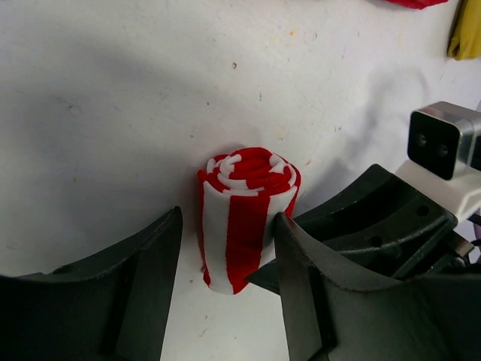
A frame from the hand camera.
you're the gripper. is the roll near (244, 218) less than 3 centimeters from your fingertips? Yep.
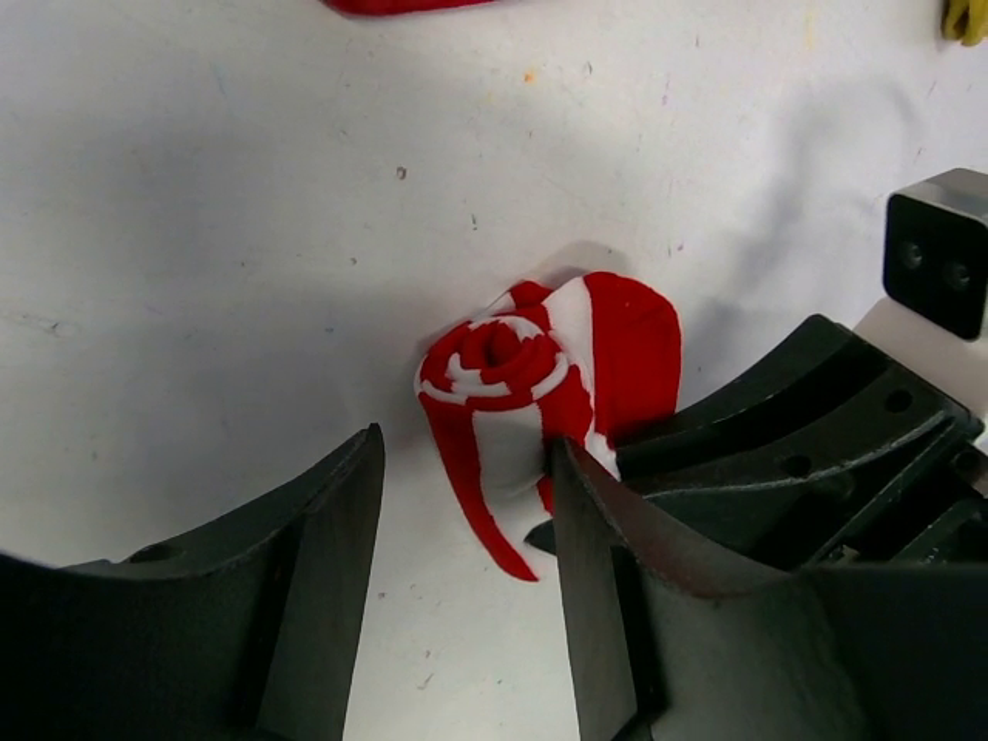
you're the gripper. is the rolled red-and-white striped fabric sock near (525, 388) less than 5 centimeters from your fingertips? Yep.
